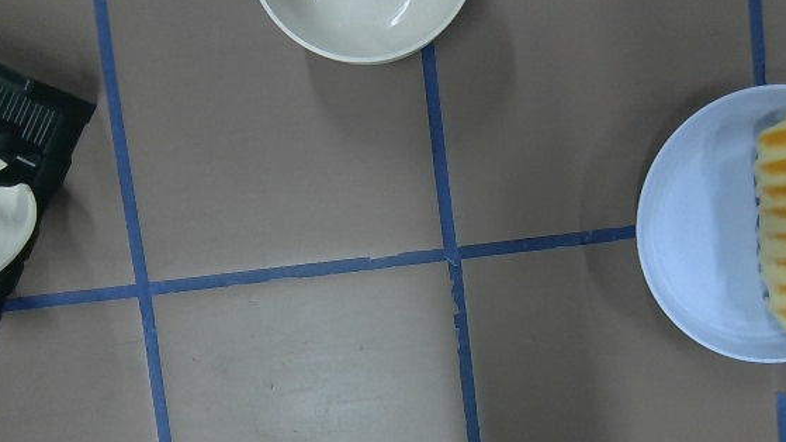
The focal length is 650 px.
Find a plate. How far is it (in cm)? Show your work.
Pixel: (696, 214)
Endpoints: (752, 87), (752, 361)
Span in the image = 361 - 87 = 274 px
Physical span ≈ 19.7 cm
Depth = focal length × physical span / span in the image = 650 × 19.7 / 274 = 46.7 cm
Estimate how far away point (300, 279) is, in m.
0.503
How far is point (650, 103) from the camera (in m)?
0.489
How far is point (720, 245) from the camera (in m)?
0.494
